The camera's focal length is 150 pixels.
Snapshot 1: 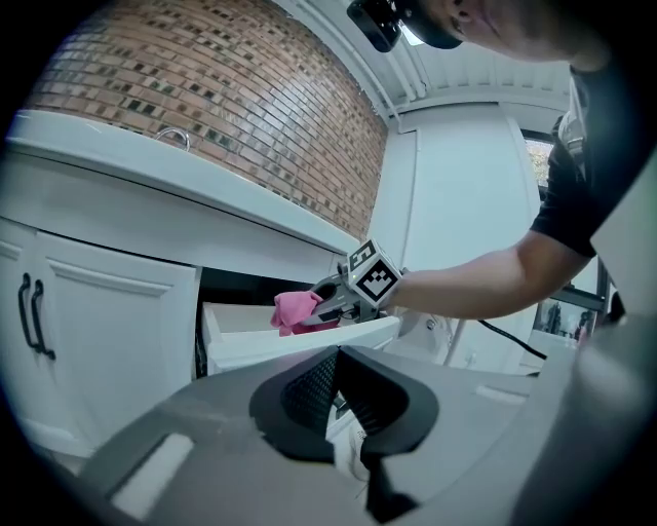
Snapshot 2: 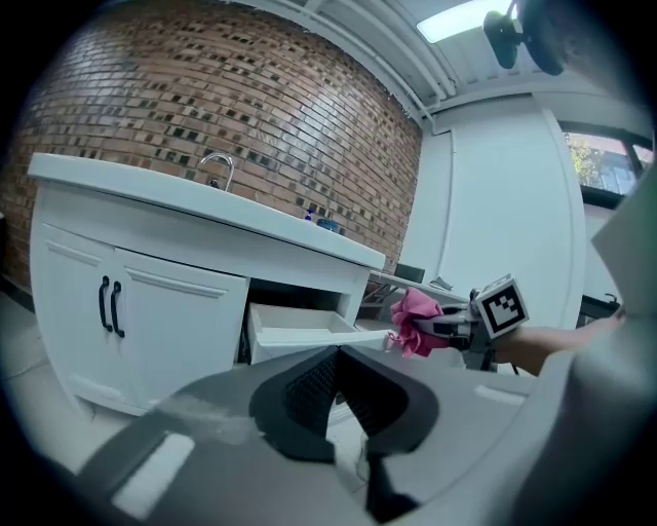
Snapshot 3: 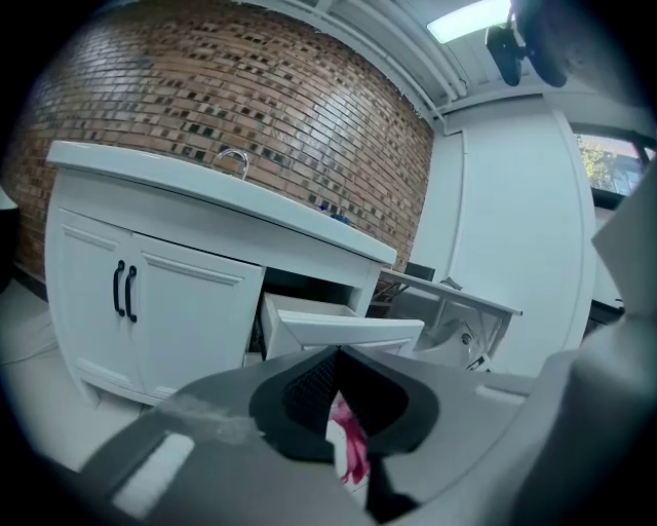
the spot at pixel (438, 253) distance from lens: 1125 mm
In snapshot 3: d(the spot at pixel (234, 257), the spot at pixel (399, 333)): 343 mm
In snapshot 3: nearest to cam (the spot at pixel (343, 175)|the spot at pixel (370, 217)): the spot at pixel (343, 175)
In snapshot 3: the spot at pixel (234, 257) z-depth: 283 mm
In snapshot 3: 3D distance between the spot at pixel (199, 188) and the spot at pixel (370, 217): 981 mm
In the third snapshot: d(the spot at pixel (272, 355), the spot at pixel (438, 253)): 1366 mm
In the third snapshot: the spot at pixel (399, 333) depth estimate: 240 mm
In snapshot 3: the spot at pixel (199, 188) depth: 195 mm
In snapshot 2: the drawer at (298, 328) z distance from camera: 418 mm
